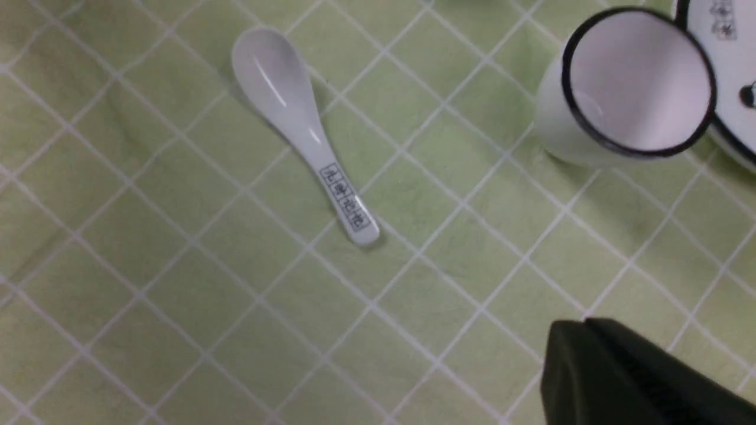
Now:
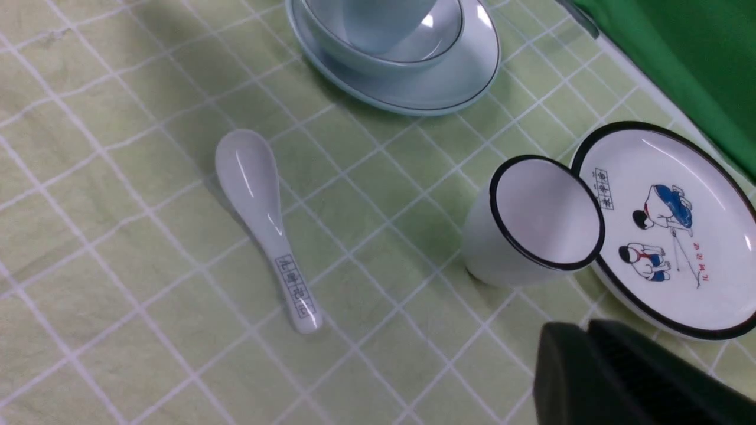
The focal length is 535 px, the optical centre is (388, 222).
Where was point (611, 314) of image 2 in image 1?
[725, 174]
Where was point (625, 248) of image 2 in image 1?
[748, 88]
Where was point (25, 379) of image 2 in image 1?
[104, 324]
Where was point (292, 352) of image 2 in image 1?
[353, 267]
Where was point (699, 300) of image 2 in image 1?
out of view
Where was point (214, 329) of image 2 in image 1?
[270, 252]
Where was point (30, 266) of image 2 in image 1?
[80, 212]
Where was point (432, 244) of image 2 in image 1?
[498, 122]
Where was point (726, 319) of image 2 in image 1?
out of view
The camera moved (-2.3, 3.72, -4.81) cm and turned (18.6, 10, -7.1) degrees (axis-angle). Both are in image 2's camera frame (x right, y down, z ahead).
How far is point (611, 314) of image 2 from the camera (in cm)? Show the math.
Same point in image 1: (725, 174)
Lens distortion: small
With the camera's turn undone = (725, 174) rotated by (-18.6, -10, 7.1) degrees = (608, 382)
Disparity in y = 382 - 314 = 68 px
Pixels from centre = 382 - 222 = 160 px
Depth = (focal length * move down - pixels from centre * move ahead) / disparity = (535 * 3.72 - 160 * (-4.81)) / 68 = (1990.2 - (-769.6)) / 68 = 2759.8 / 68 = 40.6 cm
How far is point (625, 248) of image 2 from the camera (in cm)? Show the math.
Same point in image 1: (748, 88)
Lens distortion: small
With the camera's turn undone = (748, 88) rotated by (-18.6, -10, 7.1) degrees = (623, 304)
Disparity in y = 304 - 248 = 56 px
Pixels from centre = 304 - 222 = 82 px
Depth = (focal length * move down - pixels from centre * move ahead) / disparity = (535 * 3.72 - 82 * (-4.81)) / 56 = (1990.2 - (-394.42)) / 56 = 2384.62 / 56 = 42.6 cm
